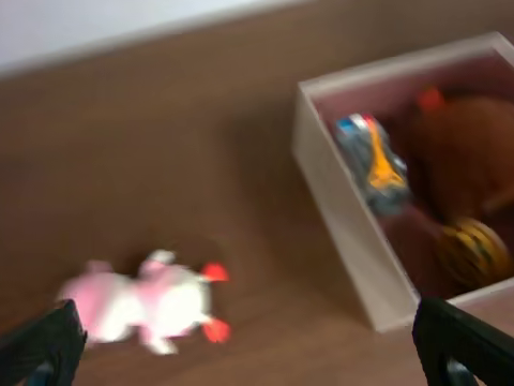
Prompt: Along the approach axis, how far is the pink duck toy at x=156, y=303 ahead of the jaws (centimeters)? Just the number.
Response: 12.3

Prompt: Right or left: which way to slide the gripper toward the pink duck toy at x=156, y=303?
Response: left

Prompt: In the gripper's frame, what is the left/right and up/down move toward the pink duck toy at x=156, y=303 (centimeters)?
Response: left 7.0 and down 11.3

